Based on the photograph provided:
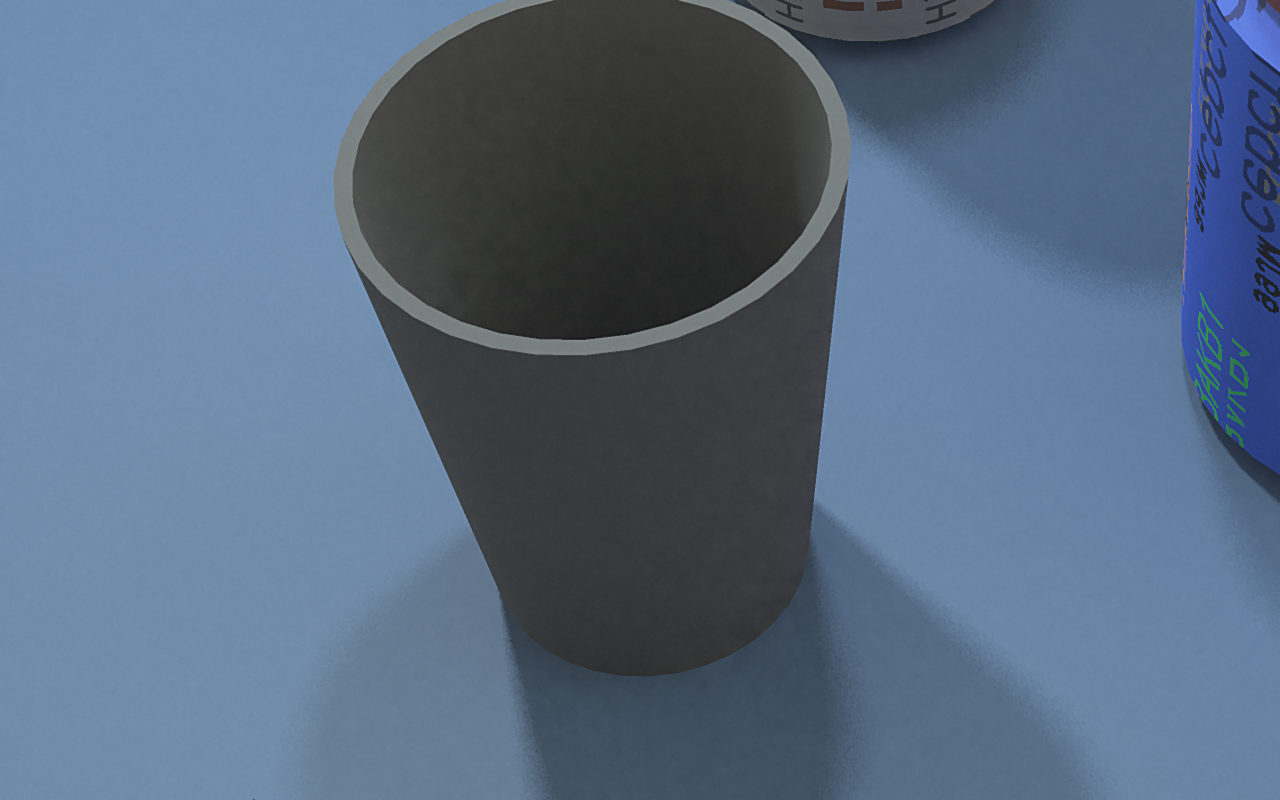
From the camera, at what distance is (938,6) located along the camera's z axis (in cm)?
63.9

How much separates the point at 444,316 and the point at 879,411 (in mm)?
134

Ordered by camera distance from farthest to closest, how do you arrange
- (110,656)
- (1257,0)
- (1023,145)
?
1. (1023,145)
2. (110,656)
3. (1257,0)

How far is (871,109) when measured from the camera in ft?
2.10

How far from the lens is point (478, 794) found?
1.779 feet

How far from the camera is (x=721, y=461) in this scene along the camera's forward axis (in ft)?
1.65

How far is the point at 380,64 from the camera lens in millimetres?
663

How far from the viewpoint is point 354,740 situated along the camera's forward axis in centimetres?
55.2

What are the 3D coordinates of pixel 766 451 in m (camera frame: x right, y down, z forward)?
(0.020, 0.008, 0.511)

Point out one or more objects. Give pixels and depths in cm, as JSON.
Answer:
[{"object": "cup", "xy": [603, 233], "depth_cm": 55.5}]

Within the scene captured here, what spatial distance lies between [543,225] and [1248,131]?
123mm

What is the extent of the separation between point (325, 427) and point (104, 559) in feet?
0.16

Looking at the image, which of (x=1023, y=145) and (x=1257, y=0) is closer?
(x=1257, y=0)

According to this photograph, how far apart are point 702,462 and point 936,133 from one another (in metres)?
0.15

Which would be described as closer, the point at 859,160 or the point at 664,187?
the point at 664,187

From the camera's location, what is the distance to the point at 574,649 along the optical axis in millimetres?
552

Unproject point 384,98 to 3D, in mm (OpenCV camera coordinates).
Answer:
(-41, -49, 511)

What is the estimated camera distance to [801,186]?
521 millimetres
